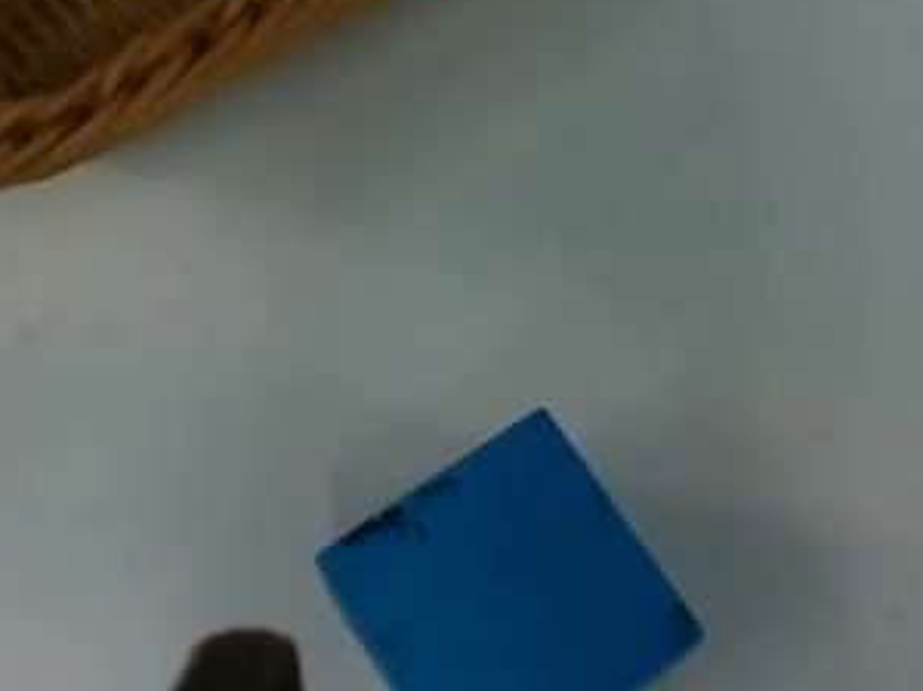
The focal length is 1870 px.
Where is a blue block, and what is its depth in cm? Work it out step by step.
Pixel: (501, 593)
Edge pixels: (389, 683), (622, 521)
Span in the image = √((622 - 389)² + (683 - 521)²) = 284 px
Physical span ≈ 4.9 cm
Distance from the camera = focal length · physical span / span in the image = 1870 · 4.9 / 284 = 32.3 cm
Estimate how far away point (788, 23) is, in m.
0.41
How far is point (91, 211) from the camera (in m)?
0.41
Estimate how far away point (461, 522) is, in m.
0.33
